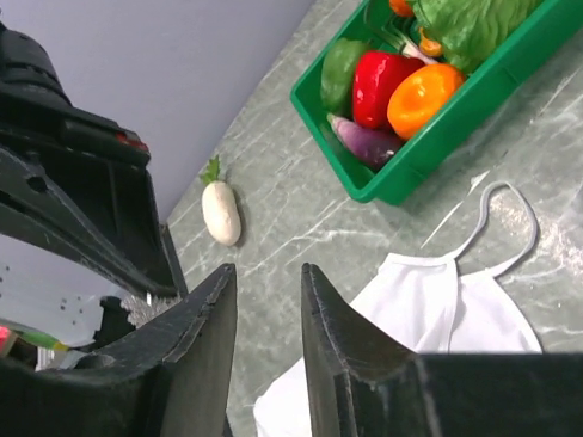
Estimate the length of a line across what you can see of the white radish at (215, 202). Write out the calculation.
Actual size ≈ 5.0 cm
Endpoints: (203, 206), (234, 198)
Apparent size = √((234 - 203)² + (206 - 198)²) = 32 px
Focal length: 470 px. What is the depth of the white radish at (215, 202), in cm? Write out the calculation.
Depth = focal length × actual size / apparent size = 470 × 5.0 / 32 = 73.4 cm
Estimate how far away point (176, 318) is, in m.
0.097
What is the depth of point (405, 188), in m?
0.497
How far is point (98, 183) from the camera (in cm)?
24.5
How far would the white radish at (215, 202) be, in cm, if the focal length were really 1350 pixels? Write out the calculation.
Depth = focal length × actual size / apparent size = 1350 × 5.0 / 32 = 210.9 cm
